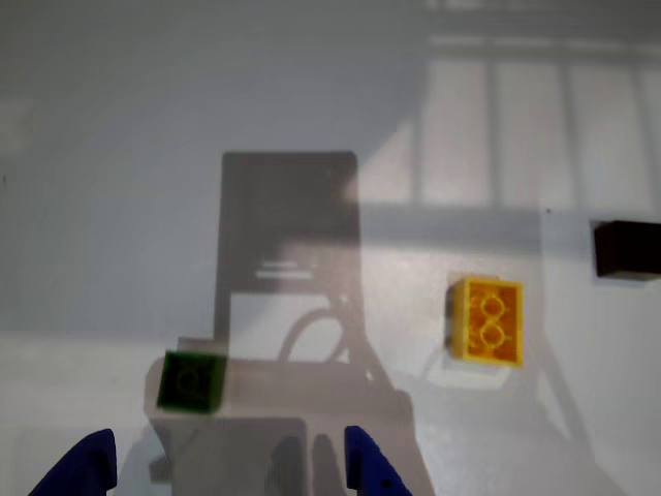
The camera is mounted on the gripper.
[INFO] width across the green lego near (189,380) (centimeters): 1.9
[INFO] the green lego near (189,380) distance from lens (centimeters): 11.5
